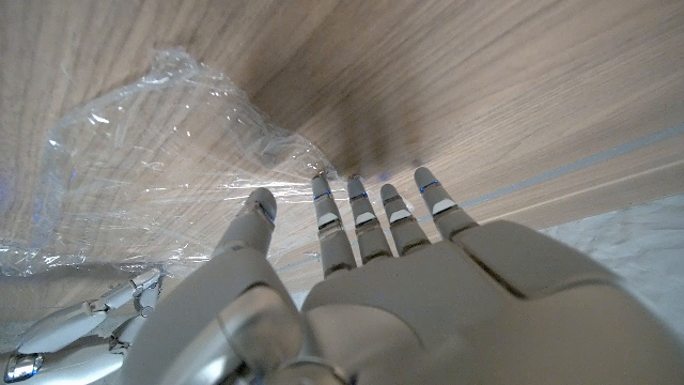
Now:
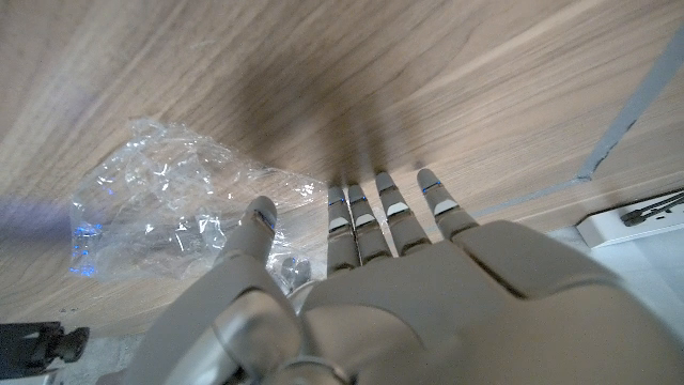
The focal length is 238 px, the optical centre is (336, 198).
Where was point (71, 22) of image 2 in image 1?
out of view
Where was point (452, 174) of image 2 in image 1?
[544, 96]
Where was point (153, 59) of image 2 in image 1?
out of view
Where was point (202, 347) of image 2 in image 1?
on the gripper
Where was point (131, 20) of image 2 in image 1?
out of view
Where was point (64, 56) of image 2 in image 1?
out of view
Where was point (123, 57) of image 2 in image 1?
out of view
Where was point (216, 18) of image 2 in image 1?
out of view
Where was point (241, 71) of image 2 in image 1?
out of view
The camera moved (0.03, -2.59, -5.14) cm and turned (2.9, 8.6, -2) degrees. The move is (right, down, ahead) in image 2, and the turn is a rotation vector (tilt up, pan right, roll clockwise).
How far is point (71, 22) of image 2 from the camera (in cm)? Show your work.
Match in image 1: out of view, so can't triangulate
Depth ≈ 8.3 cm
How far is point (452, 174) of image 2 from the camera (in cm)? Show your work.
Match in image 1: (544, 96)
Lens distortion: small, but non-square pixels can throw off triangulation
Depth ≈ 21.9 cm
